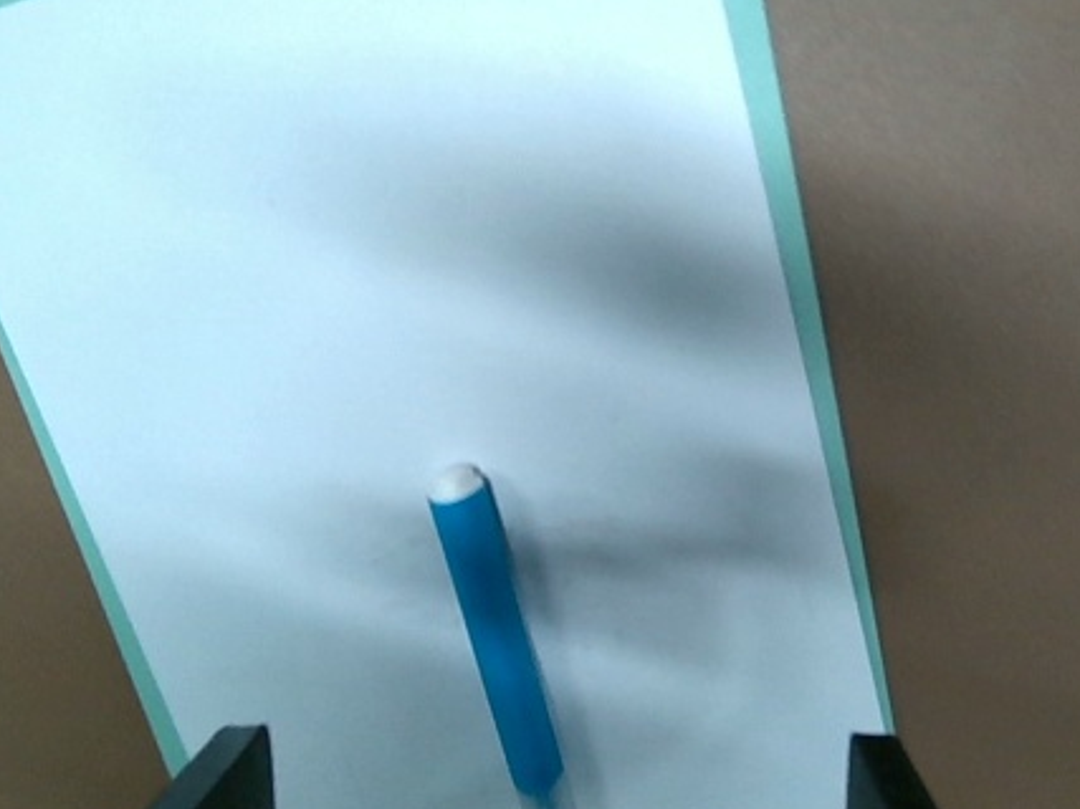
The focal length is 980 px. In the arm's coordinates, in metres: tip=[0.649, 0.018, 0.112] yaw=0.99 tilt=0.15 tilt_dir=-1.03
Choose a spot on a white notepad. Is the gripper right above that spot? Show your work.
White notepad: pixel (360, 183)
Going straight down, the gripper lands at: (616, 516)
Offset right in the picture ~ -0.065 m
Offset up in the picture ~ 0.091 m
Picture right, in the arm's axes = (cos(yaw), sin(yaw)) = (cos(0.99), sin(0.99)) = (0.549, 0.836)
Picture up, in the arm's axes = (-sin(yaw), cos(yaw)) = (-0.836, 0.549)
Move = offset right * picture right + offset up * picture up = -0.065 * (0.549, 0.836) + 0.091 * (-0.836, 0.549) = (-0.112, -0.004) m
New position = tip + move = (0.649, 0.018) + (-0.112, -0.004) = (0.537, 0.014) m
Distance to move = sqrt((-0.112)**2 + (-0.004)**2) = 0.112 m
Lined up (within 0.02 m)? 0.112 >= 0.02, so no
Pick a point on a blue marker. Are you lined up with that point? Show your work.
Blue marker: pixel (461, 496)
Going straight down, the gripper lands at: (616, 516)
Offset right in the picture ~ -0.040 m
Offset up in the picture ~ 0.011 m
Picture right, in the arm's axes = (cos(yaw), sin(yaw)) = (cos(0.99), sin(0.99)) = (0.549, 0.836)
Picture up, in the arm's axes = (-sin(yaw), cos(yaw)) = (-0.836, 0.549)
Move = offset right * picture right + offset up * picture up = -0.040 * (0.549, 0.836) + 0.011 * (-0.836, 0.549) = (-0.031, -0.027) m
New position = tip + move = (0.649, 0.018) + (-0.031, -0.027) = (0.618, -0.009) m
Distance to move = sqrt((-0.031)**2 + (-0.027)**2) = 0.041 m
Lined up (within 0.02 m)? 0.041 >= 0.02, so no
